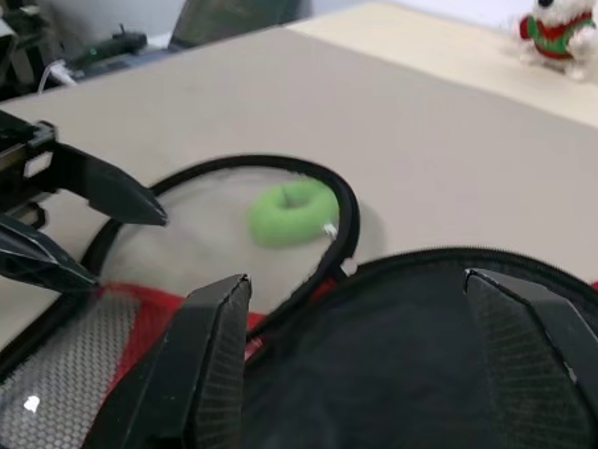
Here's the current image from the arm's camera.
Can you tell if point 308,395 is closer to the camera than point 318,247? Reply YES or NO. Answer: YES
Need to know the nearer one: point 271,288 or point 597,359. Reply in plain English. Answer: Point 597,359, it seems.
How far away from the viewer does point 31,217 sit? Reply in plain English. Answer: Looks like 27.6cm.
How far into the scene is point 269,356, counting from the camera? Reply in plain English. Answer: 26.6cm.
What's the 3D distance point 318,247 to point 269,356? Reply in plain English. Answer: About 10.1cm apart.
